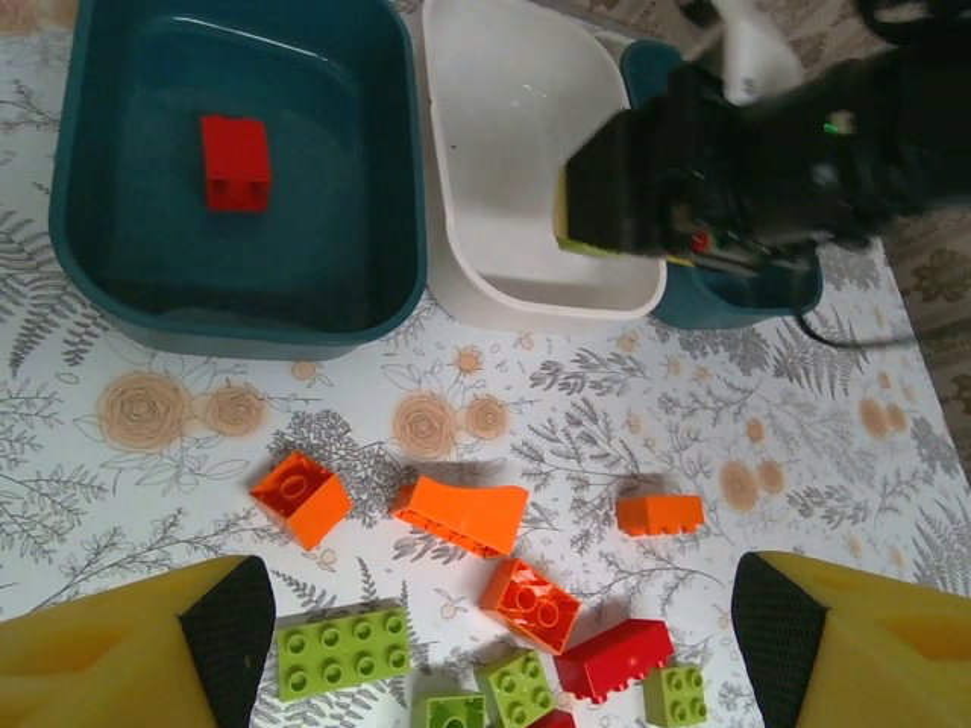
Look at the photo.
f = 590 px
The breadth of the red lego near [595, 668] is about 1.2 inches.
Width-wise, the small green lego near [328, 655] comes in at 1.2 inches.
The distance of the red lego near [595, 668] from the small green lego near [328, 655] is about 5.6 inches.
Based on the photo, the length of the small green lego near [328, 655] is estimated at 2.4 inches.
The physical length of the red lego near [595, 668] comes to roughly 2.7 inches.
